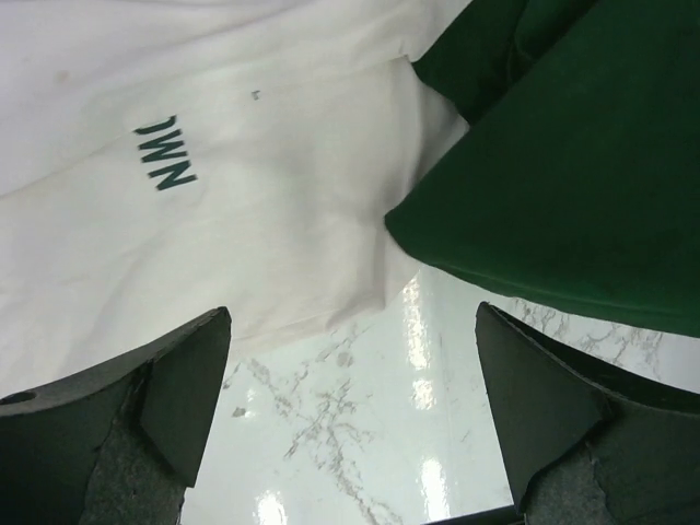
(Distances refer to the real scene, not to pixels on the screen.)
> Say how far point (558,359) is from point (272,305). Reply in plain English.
I get 25.3 cm.
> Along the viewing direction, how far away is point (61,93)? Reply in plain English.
It's 28.1 cm away.
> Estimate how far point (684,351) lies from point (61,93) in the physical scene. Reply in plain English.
Close to 53.6 cm.
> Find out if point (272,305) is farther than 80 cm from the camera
No.
